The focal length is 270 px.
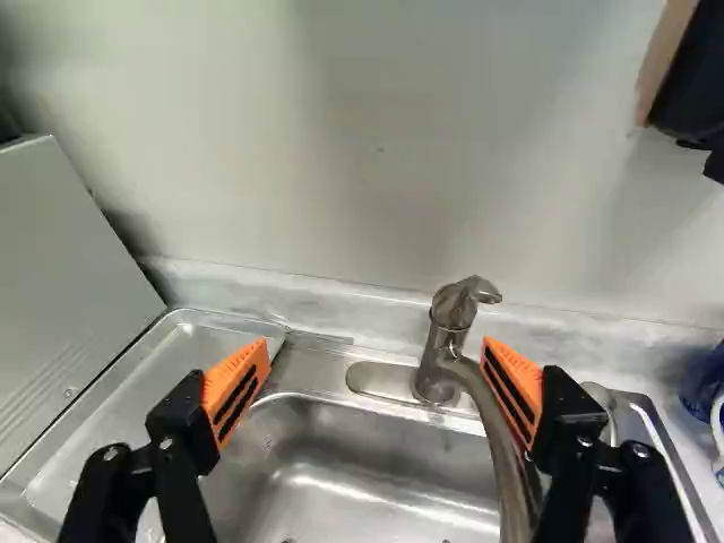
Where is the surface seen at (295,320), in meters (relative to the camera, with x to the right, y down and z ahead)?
(-0.138, 0.067, 0.488)

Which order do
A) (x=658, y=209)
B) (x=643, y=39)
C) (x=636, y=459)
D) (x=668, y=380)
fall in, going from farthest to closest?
(x=668, y=380)
(x=658, y=209)
(x=643, y=39)
(x=636, y=459)

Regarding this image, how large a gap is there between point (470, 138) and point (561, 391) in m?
0.255

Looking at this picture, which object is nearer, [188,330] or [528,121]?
[528,121]

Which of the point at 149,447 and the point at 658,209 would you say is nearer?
the point at 149,447

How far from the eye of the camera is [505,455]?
158mm

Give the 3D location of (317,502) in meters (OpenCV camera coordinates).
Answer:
(-0.094, 0.373, 0.456)

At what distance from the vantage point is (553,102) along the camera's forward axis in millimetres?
246

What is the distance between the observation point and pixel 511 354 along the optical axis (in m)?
0.151

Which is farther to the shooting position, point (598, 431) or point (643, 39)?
point (643, 39)

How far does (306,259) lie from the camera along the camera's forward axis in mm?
430

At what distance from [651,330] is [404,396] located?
1.161 feet

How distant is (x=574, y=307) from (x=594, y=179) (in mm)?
188

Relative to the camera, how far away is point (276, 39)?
0.255 m

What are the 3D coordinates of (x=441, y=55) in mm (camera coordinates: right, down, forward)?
(63, -206, 241)

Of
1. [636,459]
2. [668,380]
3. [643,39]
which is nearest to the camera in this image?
[636,459]

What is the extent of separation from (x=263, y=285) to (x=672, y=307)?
59.7 centimetres

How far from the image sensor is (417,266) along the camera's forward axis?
15.56 inches

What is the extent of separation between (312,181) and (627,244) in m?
0.387

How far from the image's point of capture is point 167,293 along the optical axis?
1.674 ft

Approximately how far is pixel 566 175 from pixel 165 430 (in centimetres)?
37.7

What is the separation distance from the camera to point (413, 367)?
1.381 ft

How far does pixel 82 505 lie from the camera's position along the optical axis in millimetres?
82
